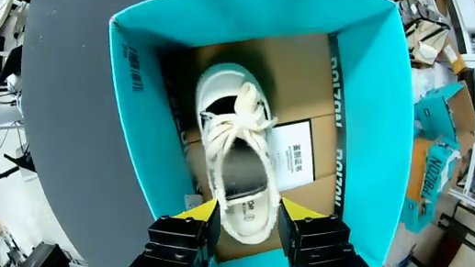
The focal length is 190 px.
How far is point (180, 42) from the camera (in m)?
0.214
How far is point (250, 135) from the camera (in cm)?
20.8
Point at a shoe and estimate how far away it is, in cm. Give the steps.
Location: (234, 118)
Endpoints: (206, 159), (268, 148)
Size in the image = √((268 − 206)² + (159 − 148)²) = 63 px
Actual size ≈ 6.8 cm
Distance from the camera = focal length × actual size ÷ size in the image = 190 × 6.8 ÷ 63 = 20.5 cm
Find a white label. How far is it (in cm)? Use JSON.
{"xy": [291, 150], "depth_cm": 31.2}
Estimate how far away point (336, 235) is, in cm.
7.8
